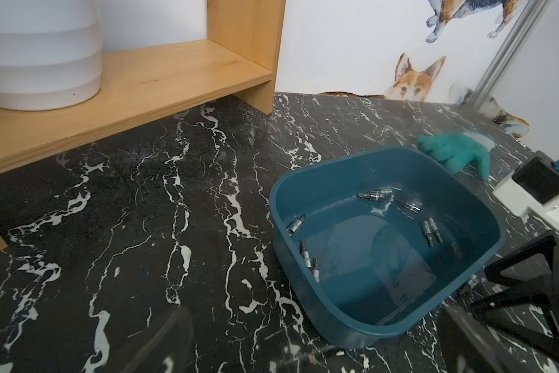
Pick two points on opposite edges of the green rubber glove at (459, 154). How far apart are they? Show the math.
True size ≈ 13.6 cm
Opposite edges: (418, 146), (489, 160)
Size in pixels = √((489 − 418)² + (160 − 146)²) = 72 px
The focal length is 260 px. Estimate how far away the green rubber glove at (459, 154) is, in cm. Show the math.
Distance from the camera = focal length × true size / size in pixels = 260 × 13.6 / 72 = 49.1 cm
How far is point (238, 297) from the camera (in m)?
0.235
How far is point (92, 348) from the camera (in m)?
0.187
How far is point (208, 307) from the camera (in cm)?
22.4
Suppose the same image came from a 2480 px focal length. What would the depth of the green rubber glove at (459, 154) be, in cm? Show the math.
Distance from the camera = focal length × true size / size in pixels = 2480 × 13.6 / 72 = 468.4 cm
